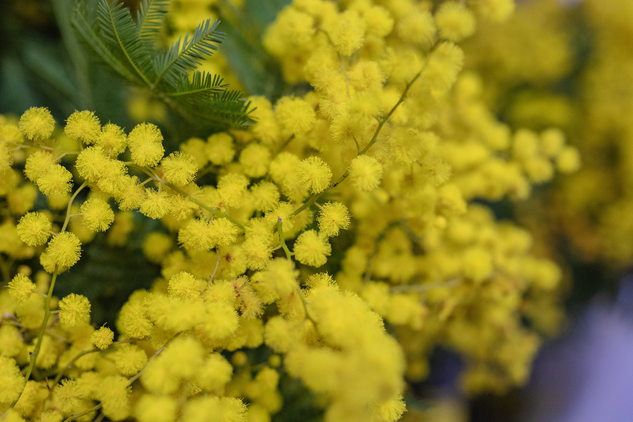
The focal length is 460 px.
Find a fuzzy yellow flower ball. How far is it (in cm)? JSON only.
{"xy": [145, 145], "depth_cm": 7.7}
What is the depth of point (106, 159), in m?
0.076
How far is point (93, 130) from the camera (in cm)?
7.8
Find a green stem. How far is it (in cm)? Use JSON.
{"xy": [361, 152], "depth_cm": 7.6}
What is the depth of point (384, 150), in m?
0.078
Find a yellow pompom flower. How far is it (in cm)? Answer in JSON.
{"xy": [347, 32], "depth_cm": 8.2}
